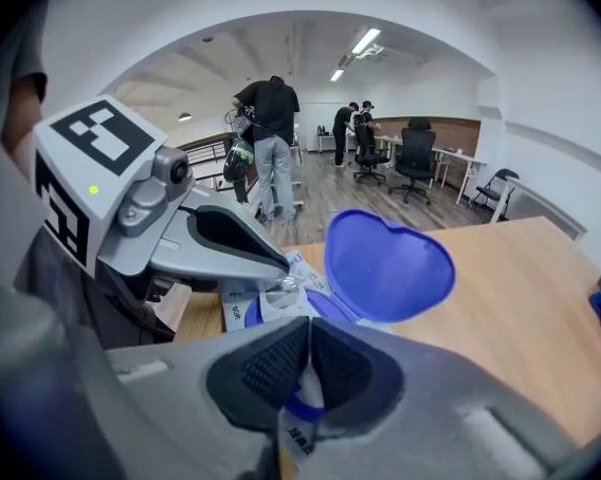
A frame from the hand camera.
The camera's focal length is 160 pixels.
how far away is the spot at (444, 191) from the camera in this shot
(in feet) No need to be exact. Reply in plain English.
The camera is separated from the spot at (444, 191) by 7 feet.
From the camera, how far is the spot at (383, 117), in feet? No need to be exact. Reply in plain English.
Relative to the camera, the spot at (383, 117) sits at a depth of 13 feet.
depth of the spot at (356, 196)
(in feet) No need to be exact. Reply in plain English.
The distance between the camera and the spot at (356, 196) comes out to 7 feet.
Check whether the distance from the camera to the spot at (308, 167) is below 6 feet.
no
